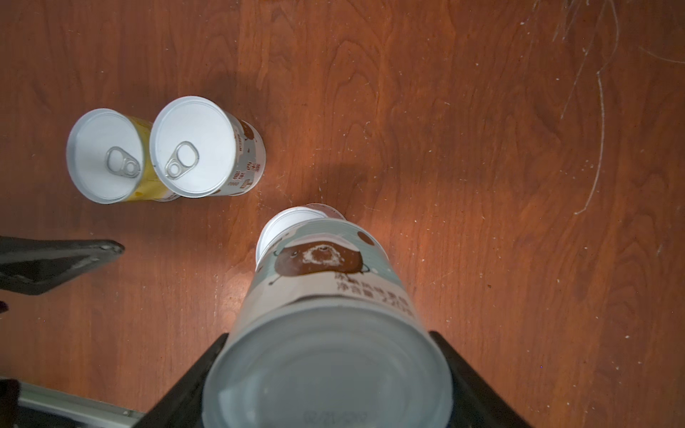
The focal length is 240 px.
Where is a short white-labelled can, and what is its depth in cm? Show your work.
Pixel: (208, 153)
Endpoints: (180, 194), (229, 113)
Apparent size = sqrt((229 - 180)^2 + (194 - 113)^2) = 95 px
Physical size: about 7.4 cm
Distance from the camera = focal length * physical size / apparent size = 240 * 7.4 / 95 = 18.7 cm
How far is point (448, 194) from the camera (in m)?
0.226
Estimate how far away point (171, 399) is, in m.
0.063
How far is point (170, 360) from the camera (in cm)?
27.6
